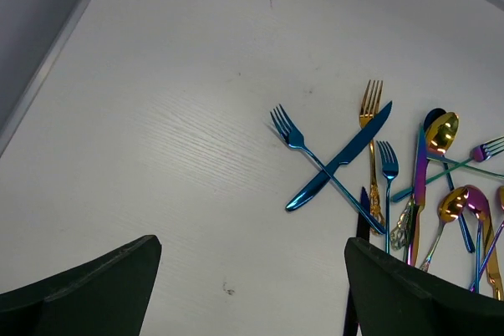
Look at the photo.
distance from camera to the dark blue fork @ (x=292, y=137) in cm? The dark blue fork @ (x=292, y=137) sits about 41.3 centimetres away.
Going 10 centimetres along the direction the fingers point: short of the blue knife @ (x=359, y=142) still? Yes.
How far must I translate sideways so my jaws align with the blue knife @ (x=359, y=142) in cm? About 13.0 centimetres to the right, I think.
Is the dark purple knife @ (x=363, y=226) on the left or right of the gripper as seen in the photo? Hmm, right.
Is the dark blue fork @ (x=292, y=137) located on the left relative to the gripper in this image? No.
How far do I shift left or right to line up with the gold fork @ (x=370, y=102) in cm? My estimate is 14.9 centimetres to the right.
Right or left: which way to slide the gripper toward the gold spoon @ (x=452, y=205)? Should be right.
